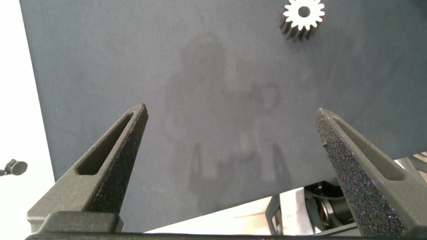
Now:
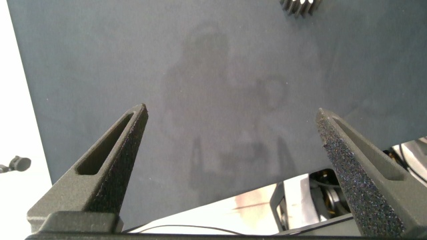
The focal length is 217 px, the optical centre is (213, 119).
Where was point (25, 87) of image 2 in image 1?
[36, 96]
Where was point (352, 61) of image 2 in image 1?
[345, 83]
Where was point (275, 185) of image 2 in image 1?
[271, 197]
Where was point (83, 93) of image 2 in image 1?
[91, 104]
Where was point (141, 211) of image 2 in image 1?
[142, 220]
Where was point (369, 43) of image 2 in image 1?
[361, 67]
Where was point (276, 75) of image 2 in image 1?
[275, 94]
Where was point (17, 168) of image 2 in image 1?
[12, 171]
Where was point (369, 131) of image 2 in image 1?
hidden
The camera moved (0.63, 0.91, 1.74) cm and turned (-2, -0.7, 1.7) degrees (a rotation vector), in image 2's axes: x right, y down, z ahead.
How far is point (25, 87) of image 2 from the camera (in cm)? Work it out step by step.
Match in image 1: (36, 96)
Lens distortion: small
With the camera's turn undone = (36, 96) rotated by (2, 0.7, -1.7) degrees = (39, 94)
Parallax in x = 39 - 25 = 14 px
Pixels from centre = 39 - 213 = -174 px
Depth = (focal length × move right - pixels from centre × move ahead) / parallax = (217 × 0.63 - (-174) × 1.74) / 14 = (136.71 - (-302.76)) / 14 = 439.47 / 14 = 31.4 cm
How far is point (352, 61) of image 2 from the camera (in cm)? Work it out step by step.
Match in image 1: (345, 83)
Lens distortion: small
With the camera's turn undone = (345, 83) rotated by (2, 0.7, -1.7) degrees = (348, 71)
Parallax in y = 71 - 61 = 10 px
Pixels from centre = 71 - 119 = -48 px
Depth = (focal length × move down - pixels from centre × move ahead) / parallax = (217 × 0.91 - (-48) × 1.74) / 10 = (197.47 - (-83.52)) / 10 = 280.99 / 10 = 28.1 cm
